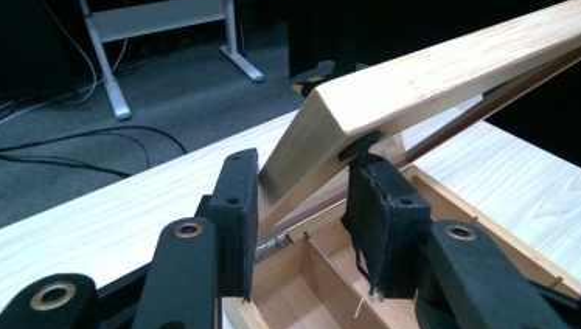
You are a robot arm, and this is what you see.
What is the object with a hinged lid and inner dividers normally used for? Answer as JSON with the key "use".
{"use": "storing and organising small items"}
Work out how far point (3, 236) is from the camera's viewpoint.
Close to 0.36 meters.
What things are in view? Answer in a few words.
Wooden box, black gripper, table, cables, carpet, white metal frame
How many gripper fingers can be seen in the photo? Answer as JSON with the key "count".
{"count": 2}
